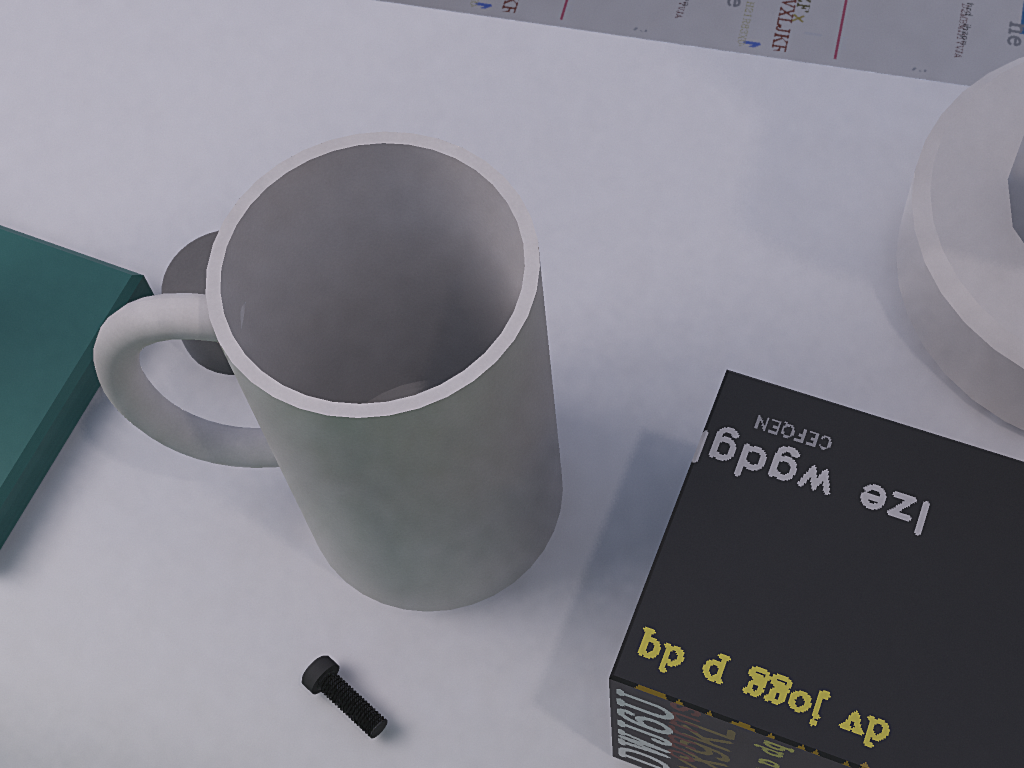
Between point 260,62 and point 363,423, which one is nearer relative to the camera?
point 363,423

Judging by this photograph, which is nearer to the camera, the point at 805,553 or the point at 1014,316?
the point at 805,553

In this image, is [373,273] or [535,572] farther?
[535,572]

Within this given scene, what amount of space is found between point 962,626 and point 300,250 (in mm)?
162

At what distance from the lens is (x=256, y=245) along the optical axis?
1.068ft

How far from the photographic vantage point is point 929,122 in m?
0.447

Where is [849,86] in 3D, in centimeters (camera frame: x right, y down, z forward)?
(10.0, -8.8, 45.5)

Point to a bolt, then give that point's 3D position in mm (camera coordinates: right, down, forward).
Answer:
(342, 695), at (-41, 75, 371)

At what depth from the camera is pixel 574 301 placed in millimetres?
427

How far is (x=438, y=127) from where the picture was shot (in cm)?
45.9

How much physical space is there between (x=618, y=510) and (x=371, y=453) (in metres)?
0.109

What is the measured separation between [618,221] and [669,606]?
0.502 feet

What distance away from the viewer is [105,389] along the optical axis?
1.148 ft

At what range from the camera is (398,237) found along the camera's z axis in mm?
352

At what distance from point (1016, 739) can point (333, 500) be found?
0.148m

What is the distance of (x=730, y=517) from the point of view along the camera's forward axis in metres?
0.325

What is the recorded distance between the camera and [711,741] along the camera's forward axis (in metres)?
0.322

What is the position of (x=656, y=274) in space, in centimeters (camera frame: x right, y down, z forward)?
(4.0, -3.1, 42.9)
